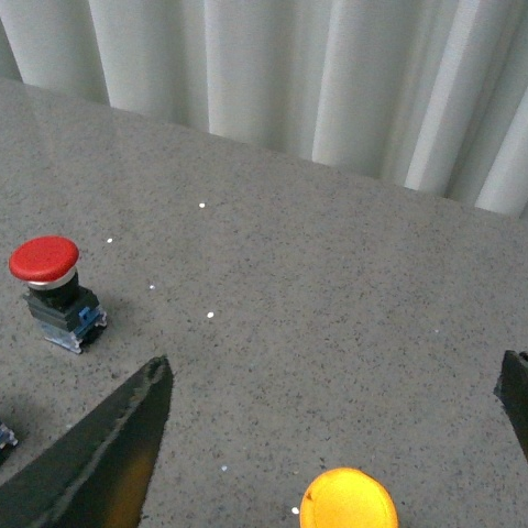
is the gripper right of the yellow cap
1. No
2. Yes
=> 1
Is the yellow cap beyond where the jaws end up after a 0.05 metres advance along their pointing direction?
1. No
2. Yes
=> 1
